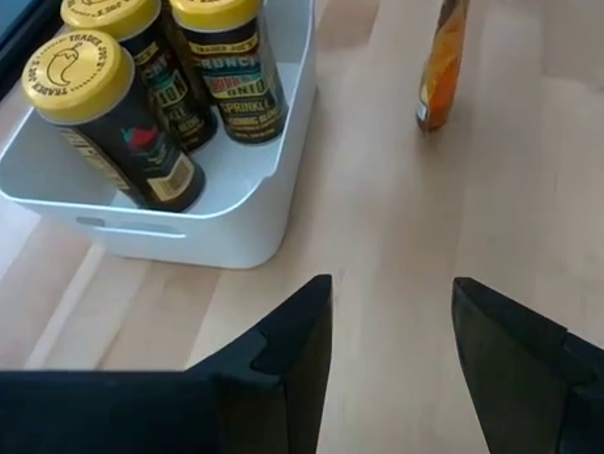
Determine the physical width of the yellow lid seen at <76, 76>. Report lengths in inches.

1.8 inches

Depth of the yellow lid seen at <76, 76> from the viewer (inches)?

7.5 inches

